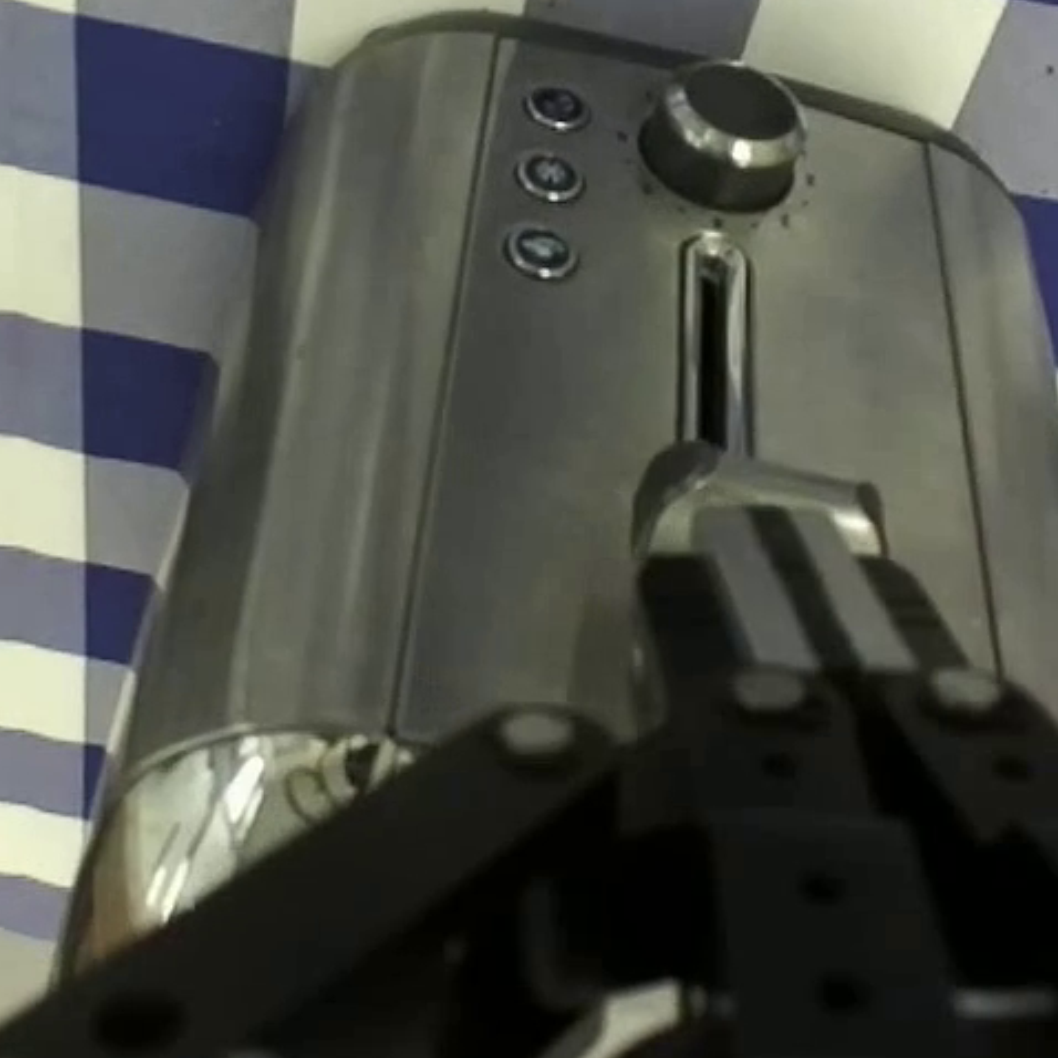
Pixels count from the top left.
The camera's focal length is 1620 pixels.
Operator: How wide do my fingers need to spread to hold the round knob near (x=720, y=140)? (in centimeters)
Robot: 2.5 centimeters
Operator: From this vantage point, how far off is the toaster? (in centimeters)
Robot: 25.9 centimeters
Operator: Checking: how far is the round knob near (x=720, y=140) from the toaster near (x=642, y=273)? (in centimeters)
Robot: 2.7 centimeters
